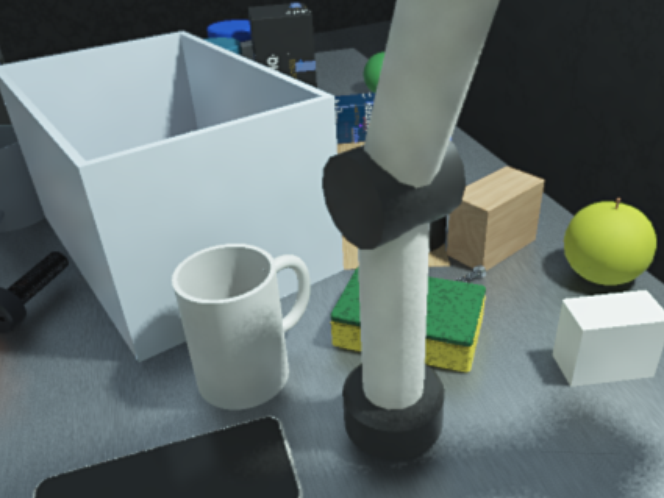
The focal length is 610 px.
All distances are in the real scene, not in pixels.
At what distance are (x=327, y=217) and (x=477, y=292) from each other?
0.15 metres

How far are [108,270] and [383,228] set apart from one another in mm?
244

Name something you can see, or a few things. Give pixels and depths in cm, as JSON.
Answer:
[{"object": "block", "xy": [610, 337], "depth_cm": 41.4}]

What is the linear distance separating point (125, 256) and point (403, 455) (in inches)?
9.34

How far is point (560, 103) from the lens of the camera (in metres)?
1.03

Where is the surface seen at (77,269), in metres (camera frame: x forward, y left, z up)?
(0.605, 0.250, -0.020)

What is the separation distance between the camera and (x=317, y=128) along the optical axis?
489 millimetres

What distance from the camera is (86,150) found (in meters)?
0.69

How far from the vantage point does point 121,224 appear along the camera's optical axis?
1.401 feet

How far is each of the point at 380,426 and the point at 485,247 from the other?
0.23 meters

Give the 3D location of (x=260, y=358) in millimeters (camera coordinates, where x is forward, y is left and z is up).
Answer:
(421, 49, -75)

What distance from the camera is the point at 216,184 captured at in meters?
0.46

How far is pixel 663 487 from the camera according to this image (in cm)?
36.4

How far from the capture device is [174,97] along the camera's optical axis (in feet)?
2.35

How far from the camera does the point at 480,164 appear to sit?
0.75 metres
